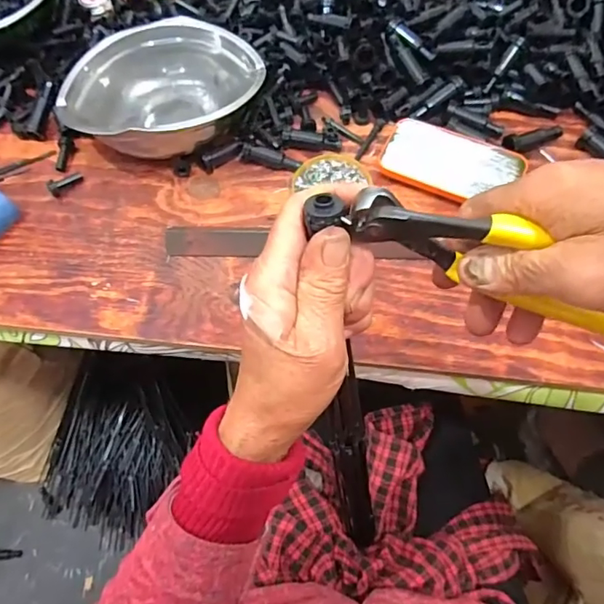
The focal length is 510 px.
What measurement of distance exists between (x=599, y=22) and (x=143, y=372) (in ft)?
3.050

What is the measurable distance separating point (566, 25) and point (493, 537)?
580mm

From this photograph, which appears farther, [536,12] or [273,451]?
[536,12]

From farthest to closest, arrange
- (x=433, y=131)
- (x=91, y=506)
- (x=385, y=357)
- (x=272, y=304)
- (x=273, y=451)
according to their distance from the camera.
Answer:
(x=91, y=506), (x=433, y=131), (x=385, y=357), (x=273, y=451), (x=272, y=304)

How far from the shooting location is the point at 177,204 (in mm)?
557

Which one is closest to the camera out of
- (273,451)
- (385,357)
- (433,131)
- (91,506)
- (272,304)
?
(272,304)

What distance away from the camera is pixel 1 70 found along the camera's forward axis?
0.621m

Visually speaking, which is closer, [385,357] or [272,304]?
[272,304]

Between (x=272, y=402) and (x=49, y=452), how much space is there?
3.431 feet

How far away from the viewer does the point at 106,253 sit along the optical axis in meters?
0.533

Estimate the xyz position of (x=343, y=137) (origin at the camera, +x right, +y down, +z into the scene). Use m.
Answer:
(0.047, -0.188, 0.585)

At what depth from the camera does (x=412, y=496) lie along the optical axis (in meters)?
0.537

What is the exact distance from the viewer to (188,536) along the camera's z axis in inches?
11.06

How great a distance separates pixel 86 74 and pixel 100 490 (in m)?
0.803

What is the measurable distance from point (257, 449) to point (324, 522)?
0.292 meters

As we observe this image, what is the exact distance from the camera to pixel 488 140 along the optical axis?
1.874ft

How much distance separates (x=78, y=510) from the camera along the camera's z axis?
1.036 m

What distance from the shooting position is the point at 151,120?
0.607 metres

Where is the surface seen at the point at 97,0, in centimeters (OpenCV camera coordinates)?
(-27.0, -39.5, 66.6)

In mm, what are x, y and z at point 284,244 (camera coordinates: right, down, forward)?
(-9, -28, 249)

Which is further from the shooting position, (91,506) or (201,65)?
(91,506)

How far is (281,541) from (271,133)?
0.437 meters

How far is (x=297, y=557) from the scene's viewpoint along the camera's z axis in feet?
1.614
